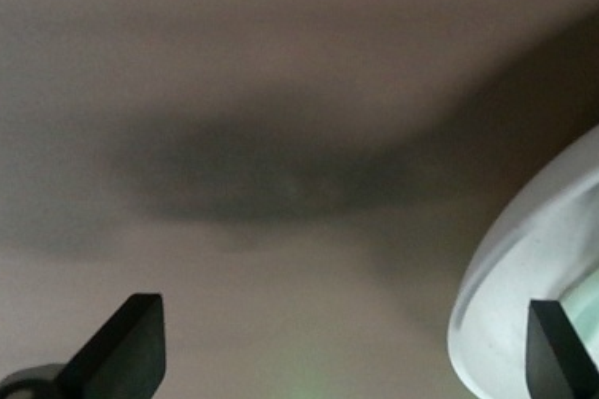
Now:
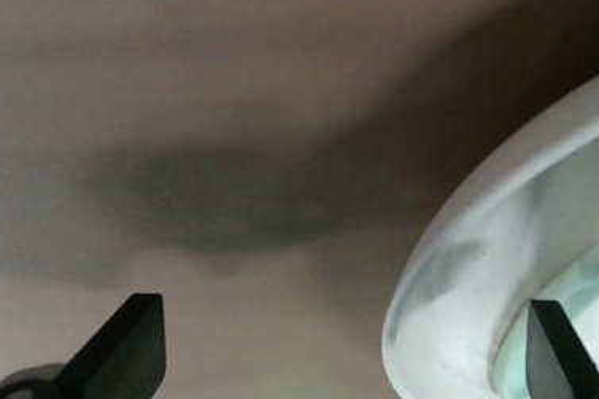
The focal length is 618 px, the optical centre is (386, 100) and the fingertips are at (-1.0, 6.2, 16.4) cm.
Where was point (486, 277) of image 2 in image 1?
[536, 262]
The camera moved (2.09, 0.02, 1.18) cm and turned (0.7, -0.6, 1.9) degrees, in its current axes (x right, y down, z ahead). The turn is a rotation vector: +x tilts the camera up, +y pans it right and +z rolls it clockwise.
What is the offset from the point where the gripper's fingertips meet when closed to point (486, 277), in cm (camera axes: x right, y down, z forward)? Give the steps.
Match in image 1: (536, 262)
Lens distortion: small
Without the rotation = (536, 262) rotated by (-0.7, 0.6, -1.9) degrees = (549, 265)
Disparity in x = 549 - 486 = 63 px
Pixels from centre = 549 - 386 = 163 px
Depth = (focal length · move right - pixels from centre · move ahead) / disparity = (618 · 2.09 - 163 · 1.18) / 63 = (1291.62 - 192.34) / 63 = 1099.28 / 63 = 17.4 cm
Right of the camera = (x - centre x) · depth / focal length = (486 - 386) · 17.4 / 618 = 2.8 cm
Down from the camera = (y - centre y) · depth / focal length = (277 - 100) · 17.4 / 618 = 5.0 cm
Offset = (right, down, depth) - fingertips = (2.8, 5.0, 17.4) - (-1.0, 6.2, 16.4) = (3.8, -1.2, 1.0) cm
Between the fingers? maybe
